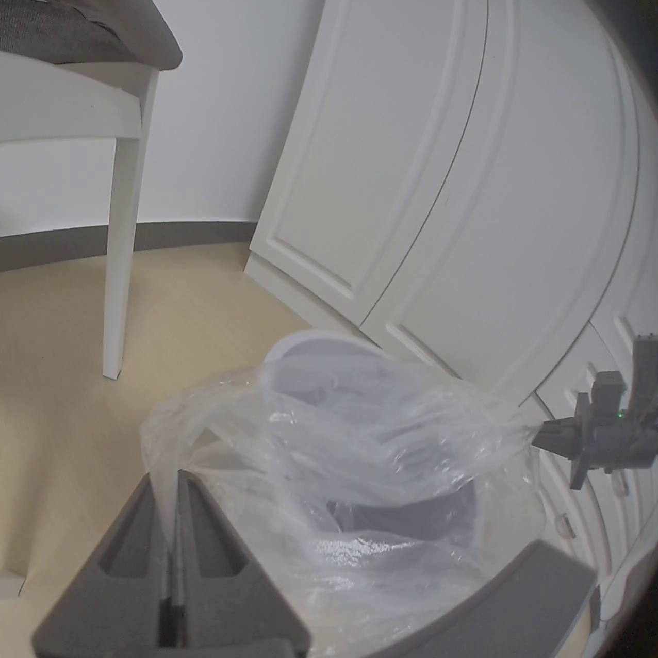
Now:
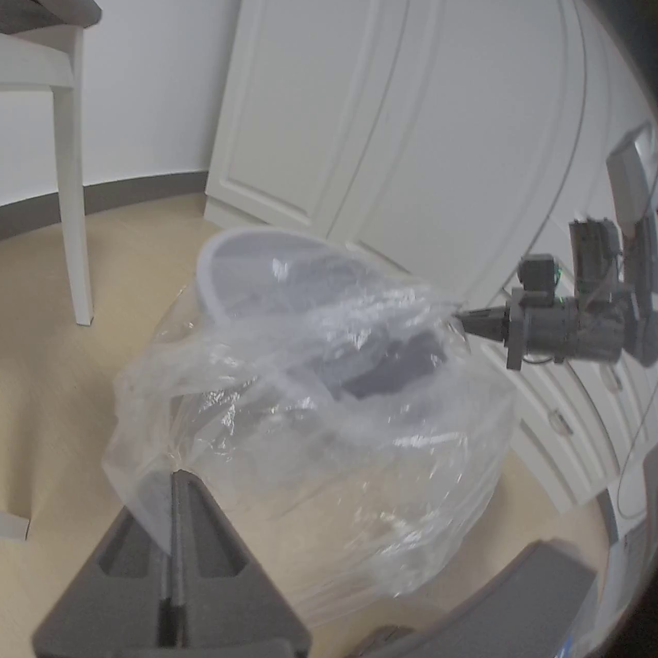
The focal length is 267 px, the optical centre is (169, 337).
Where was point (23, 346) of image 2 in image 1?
[44, 390]
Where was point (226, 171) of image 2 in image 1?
[274, 230]
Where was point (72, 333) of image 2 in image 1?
[97, 385]
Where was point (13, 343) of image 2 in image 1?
[34, 383]
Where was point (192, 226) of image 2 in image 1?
[232, 279]
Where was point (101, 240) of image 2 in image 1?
[139, 283]
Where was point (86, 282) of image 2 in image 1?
[120, 338]
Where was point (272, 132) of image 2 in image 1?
[327, 199]
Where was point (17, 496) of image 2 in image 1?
[15, 551]
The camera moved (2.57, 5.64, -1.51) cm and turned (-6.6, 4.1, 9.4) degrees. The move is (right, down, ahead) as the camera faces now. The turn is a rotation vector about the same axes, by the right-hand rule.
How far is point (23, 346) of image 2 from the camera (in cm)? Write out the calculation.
Same point in image 1: (44, 390)
Lens distortion: too large to triangulate
Depth by eye ~ 40.3 cm
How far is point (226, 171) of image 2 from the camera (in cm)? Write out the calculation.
Same point in image 1: (274, 230)
Lens distortion: too large to triangulate
Depth by eye ~ 68.1 cm
